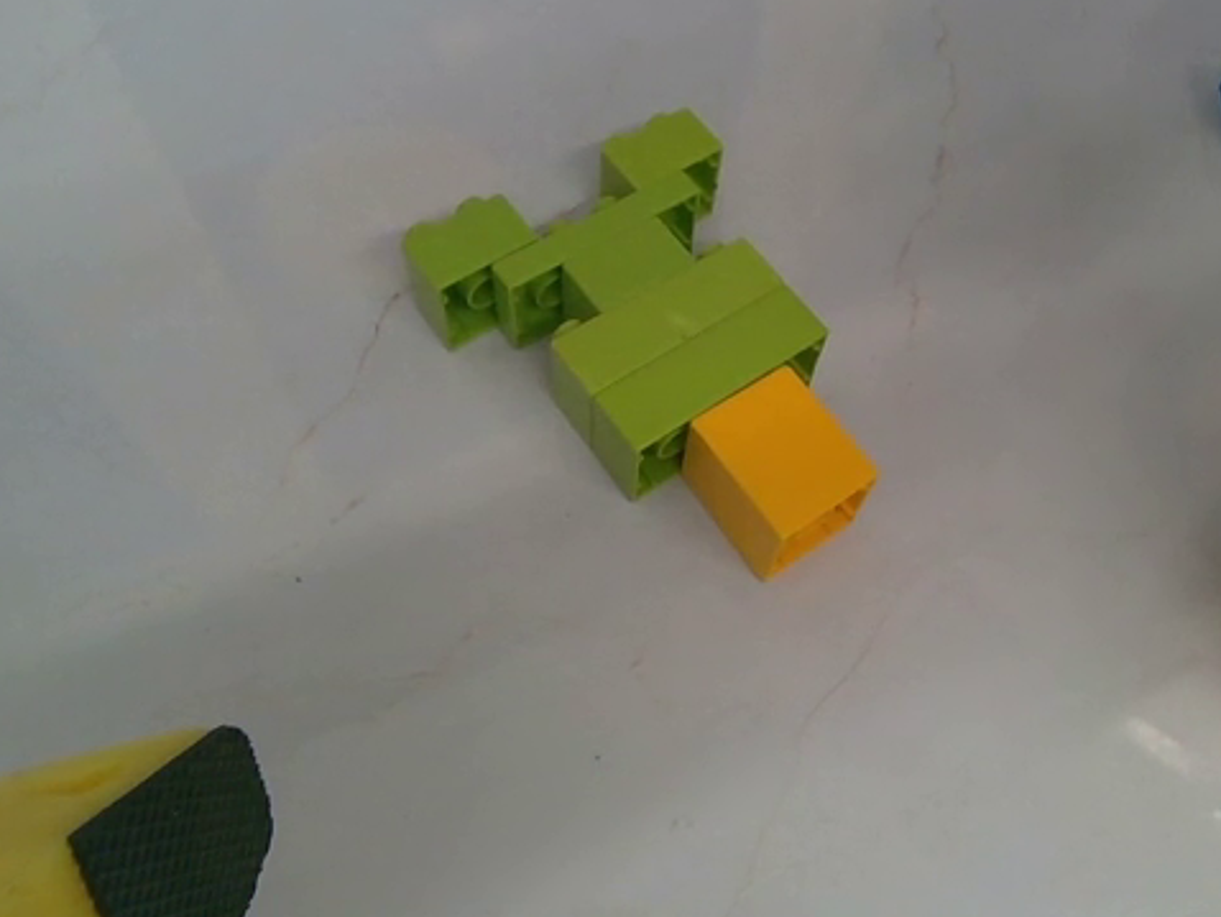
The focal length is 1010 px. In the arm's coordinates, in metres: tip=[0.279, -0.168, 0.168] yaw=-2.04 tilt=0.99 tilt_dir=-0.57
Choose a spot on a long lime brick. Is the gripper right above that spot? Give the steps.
Long lime brick: at (639, 420)
Going straight down, the gripper lands at: (654, 912)
Gap right in the image ~ -0.010 m
Gap up in the image ~ 0.107 m
Image right, in the arm's axes = (cos(yaw), sin(yaw)) = (cos(-2.04), sin(-2.04)) = (-0.452, -0.892)
Image up, in the arm's axes = (-sin(yaw), cos(yaw)) = (0.892, -0.452)
Move = gap right * image right + gap up * image up = -0.010 * (-0.452, -0.892) + 0.107 * (0.892, -0.452) = (0.100, -0.039) m
New position = tip + move = (0.279, -0.168) + (0.100, -0.039) = (0.379, -0.207) m
Distance to move = sqrt(0.100**2 + (-0.039)**2) = 0.107 m
Lined up (within 0.02 m)? 0.107 >= 0.02, so no
